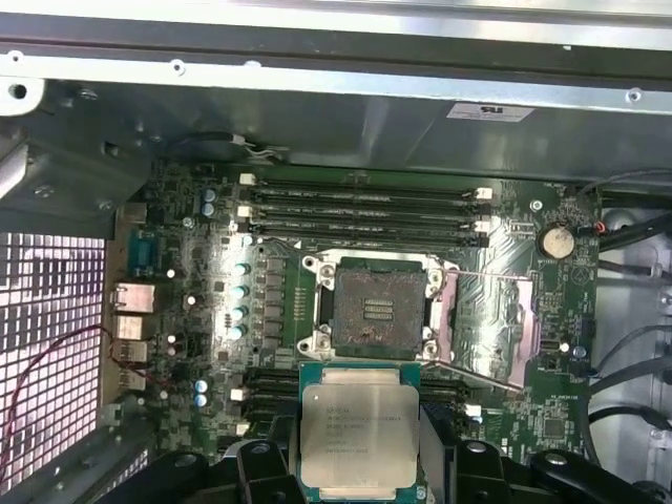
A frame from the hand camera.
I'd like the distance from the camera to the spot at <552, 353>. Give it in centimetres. The spot at <552, 353> sits about 27.2 centimeters away.
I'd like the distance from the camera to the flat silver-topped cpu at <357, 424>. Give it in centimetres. The flat silver-topped cpu at <357, 424> sits about 15.2 centimeters away.
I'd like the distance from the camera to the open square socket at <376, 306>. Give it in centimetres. The open square socket at <376, 306> sits about 27.3 centimeters away.
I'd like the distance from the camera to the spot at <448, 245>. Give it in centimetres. The spot at <448, 245> sits about 27.2 centimeters away.
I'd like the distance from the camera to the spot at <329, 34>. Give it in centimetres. The spot at <329, 34> sits about 12.4 centimeters away.
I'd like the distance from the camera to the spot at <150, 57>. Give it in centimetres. The spot at <150, 57> sits about 12.6 centimeters away.
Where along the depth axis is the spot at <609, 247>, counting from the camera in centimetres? I'd estimate 28.3 centimeters.
